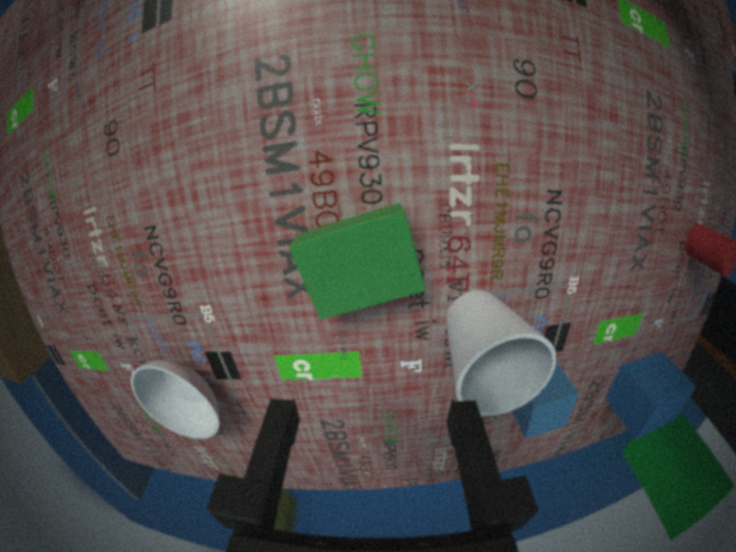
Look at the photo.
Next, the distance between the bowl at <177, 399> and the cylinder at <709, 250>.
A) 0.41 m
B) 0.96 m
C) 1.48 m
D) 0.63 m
D)
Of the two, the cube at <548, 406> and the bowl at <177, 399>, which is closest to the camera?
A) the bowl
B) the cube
B)
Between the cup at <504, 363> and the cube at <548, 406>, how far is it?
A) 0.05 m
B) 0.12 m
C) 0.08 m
C)
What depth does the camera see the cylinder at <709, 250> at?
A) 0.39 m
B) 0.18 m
B)
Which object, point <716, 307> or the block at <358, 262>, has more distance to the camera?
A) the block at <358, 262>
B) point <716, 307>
B)
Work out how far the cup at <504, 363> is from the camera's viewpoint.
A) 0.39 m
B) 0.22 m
B)
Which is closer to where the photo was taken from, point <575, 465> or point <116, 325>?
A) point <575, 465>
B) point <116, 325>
B)
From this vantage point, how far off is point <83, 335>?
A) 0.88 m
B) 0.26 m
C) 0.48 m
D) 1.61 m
B)
